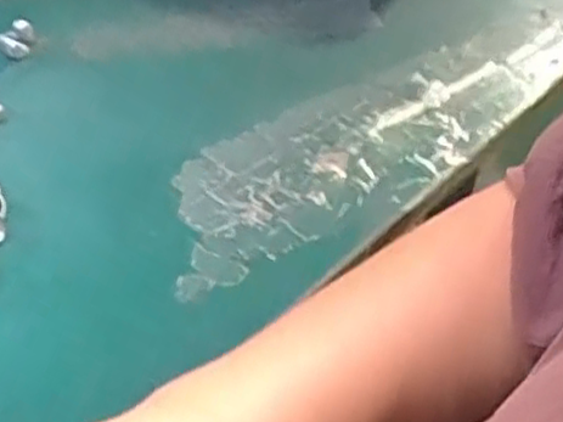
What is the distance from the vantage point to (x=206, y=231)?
1.324ft

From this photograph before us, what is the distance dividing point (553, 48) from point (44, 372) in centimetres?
38.9

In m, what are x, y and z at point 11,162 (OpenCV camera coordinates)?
(-0.139, -0.025, 0.424)

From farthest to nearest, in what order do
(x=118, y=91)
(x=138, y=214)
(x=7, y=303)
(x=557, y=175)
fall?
(x=118, y=91) > (x=138, y=214) > (x=7, y=303) > (x=557, y=175)

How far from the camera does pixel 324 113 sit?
0.48m

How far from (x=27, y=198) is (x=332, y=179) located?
154 mm

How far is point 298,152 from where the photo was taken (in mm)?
448

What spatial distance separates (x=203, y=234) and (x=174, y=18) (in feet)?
0.66

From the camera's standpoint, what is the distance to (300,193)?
0.42m

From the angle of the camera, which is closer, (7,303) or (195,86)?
(7,303)

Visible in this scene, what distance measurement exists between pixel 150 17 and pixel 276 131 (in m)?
0.14

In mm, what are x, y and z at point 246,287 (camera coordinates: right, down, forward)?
(-16, 35, 382)

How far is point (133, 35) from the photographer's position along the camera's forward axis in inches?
20.46

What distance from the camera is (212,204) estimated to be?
416mm

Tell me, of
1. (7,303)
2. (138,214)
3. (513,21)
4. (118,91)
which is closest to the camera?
(7,303)

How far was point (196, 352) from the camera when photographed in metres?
0.36

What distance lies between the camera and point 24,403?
32.7 cm

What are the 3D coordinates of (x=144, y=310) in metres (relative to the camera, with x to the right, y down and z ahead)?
(-0.061, 0.044, 0.366)

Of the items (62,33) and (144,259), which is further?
(62,33)

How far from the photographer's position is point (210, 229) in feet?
1.33

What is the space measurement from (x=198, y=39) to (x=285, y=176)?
0.466 ft

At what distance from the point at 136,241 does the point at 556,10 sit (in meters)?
0.35

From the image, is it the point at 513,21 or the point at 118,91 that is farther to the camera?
the point at 513,21
